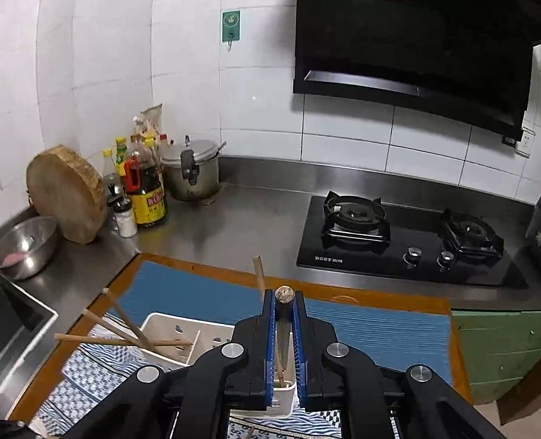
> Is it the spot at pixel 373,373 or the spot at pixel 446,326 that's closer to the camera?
The spot at pixel 373,373
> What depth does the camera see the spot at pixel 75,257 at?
About 0.655m
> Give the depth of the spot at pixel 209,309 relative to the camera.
About 0.496m
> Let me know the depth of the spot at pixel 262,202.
About 0.972m
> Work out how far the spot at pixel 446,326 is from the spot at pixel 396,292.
About 0.173m
